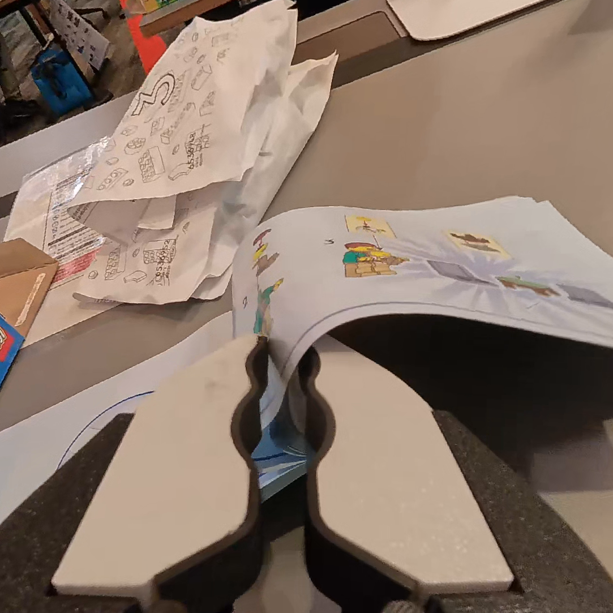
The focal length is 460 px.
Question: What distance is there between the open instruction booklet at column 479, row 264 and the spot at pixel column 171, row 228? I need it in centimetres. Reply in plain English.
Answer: The segment joining the open instruction booklet at column 479, row 264 and the spot at pixel column 171, row 228 has a length of 18.8 cm.

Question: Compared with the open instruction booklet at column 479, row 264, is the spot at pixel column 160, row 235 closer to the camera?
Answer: no

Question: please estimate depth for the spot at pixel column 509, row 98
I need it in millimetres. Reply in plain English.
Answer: From where the picture was taken, the spot at pixel column 509, row 98 is about 325 mm away.

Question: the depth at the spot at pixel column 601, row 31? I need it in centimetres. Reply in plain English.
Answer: Measured from the camera, the spot at pixel column 601, row 31 is 34.5 cm away.

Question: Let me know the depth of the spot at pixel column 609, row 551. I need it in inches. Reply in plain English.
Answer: From where the picture was taken, the spot at pixel column 609, row 551 is about 5.3 in away.

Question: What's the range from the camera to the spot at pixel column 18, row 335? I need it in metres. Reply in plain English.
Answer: The z-distance from the camera to the spot at pixel column 18, row 335 is 0.296 m.

